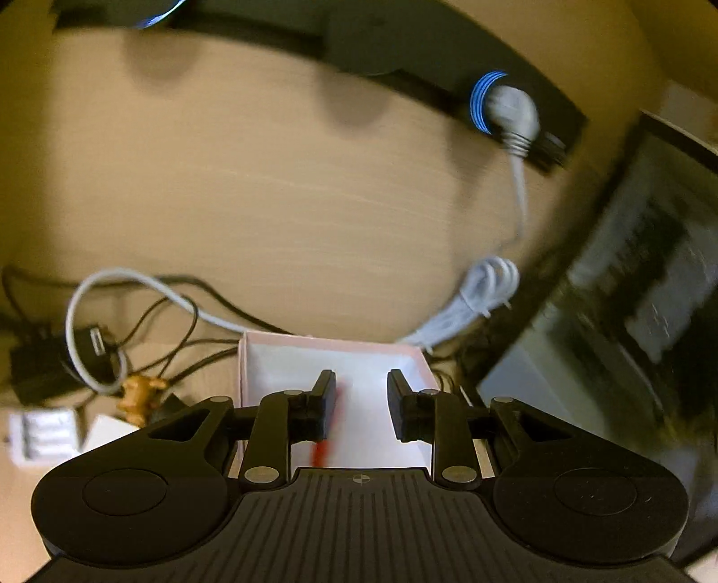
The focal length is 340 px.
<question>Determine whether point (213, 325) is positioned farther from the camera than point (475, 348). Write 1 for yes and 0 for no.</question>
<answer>0</answer>
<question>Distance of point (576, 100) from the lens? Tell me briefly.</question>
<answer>Around 0.273 meters.</answer>
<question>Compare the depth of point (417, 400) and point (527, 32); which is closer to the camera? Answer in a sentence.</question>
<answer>It looks like point (417, 400) is nearer.</answer>
